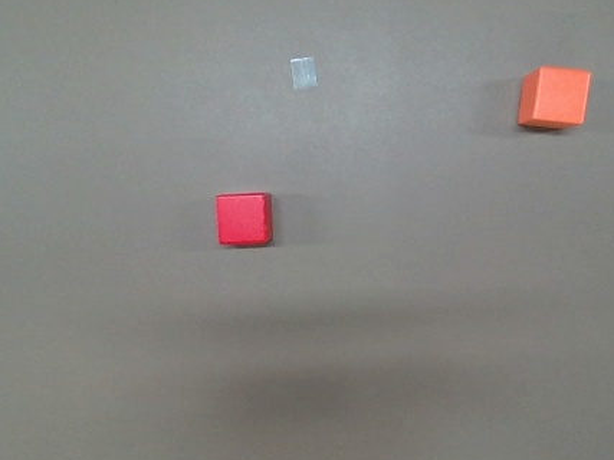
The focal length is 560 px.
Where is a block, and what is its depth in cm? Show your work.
Location: (554, 97)
Edges: (522, 93), (587, 102)
Apparent size = √((587 − 522)² + (102 − 93)²) = 66 px
True size ≈ 5.9 cm
Depth = focal length × true size / apparent size = 560 × 5.9 / 66 = 50.1 cm
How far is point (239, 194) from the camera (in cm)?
54.7
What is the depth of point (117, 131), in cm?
58.1
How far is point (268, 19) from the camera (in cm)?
55.9
